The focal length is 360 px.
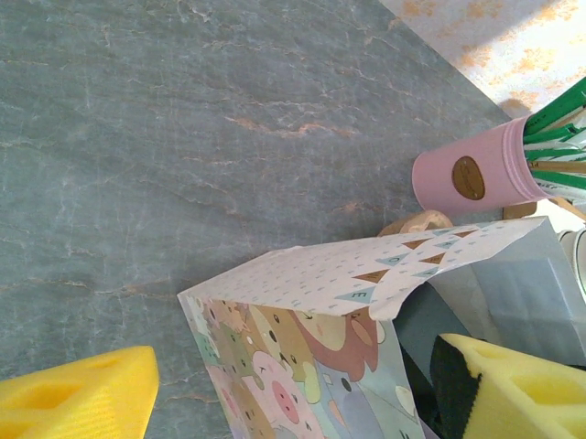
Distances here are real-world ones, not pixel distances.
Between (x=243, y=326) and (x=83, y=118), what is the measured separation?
245 millimetres

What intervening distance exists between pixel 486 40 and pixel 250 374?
62.1 centimetres

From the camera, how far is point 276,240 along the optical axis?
0.40 meters

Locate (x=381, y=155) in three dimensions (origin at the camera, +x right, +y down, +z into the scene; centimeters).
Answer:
(12.9, -9.1, 50.2)

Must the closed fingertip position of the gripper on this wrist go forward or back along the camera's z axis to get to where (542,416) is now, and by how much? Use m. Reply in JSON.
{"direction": "back", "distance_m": 0.039}

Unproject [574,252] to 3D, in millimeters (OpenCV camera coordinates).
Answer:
(297, 34, 370)

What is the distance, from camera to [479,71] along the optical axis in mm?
628

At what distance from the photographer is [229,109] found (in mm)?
392

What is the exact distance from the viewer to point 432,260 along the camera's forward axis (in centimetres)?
14.9

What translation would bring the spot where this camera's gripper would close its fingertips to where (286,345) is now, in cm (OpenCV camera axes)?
(-0.2, 2.3, 7.1)

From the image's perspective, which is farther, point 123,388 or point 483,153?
point 483,153

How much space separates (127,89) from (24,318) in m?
0.22

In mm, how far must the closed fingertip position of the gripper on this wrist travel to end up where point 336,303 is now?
45

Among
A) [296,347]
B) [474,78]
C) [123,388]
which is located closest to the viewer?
[123,388]

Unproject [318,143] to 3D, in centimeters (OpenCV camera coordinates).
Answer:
(3.7, -9.6, 44.8)

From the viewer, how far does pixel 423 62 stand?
1.920 ft

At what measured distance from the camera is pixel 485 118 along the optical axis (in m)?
0.66

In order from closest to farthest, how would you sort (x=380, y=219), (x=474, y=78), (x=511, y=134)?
(x=511, y=134) → (x=380, y=219) → (x=474, y=78)

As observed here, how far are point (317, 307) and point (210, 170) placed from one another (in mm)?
263

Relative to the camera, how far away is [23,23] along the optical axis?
0.30 metres

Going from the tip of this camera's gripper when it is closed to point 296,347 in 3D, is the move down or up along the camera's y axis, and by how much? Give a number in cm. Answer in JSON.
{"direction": "down", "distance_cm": 2.1}

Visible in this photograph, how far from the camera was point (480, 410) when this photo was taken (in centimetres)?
7.0

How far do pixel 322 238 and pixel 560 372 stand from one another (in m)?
0.36

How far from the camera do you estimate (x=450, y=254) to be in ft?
0.49

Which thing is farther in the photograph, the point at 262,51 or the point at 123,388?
the point at 262,51

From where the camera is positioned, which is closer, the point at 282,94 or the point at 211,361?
the point at 211,361

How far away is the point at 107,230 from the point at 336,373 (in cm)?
25.6
